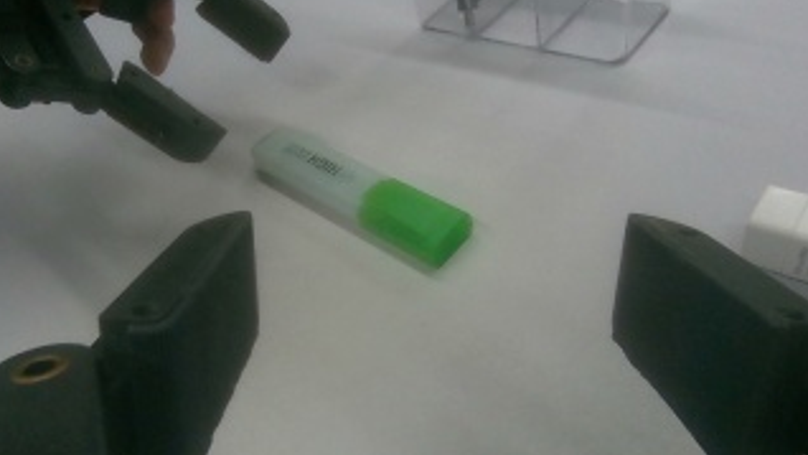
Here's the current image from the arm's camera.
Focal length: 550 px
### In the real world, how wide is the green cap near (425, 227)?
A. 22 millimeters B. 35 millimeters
A

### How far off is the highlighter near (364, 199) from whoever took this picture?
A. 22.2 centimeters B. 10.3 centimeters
A

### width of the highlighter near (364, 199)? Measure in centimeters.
2.4 centimeters.

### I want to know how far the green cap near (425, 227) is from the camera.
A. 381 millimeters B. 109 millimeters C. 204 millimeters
C

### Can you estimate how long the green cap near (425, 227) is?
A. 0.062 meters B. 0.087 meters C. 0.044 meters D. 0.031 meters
C

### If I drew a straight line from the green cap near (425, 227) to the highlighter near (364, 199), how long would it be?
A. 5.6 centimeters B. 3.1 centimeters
B

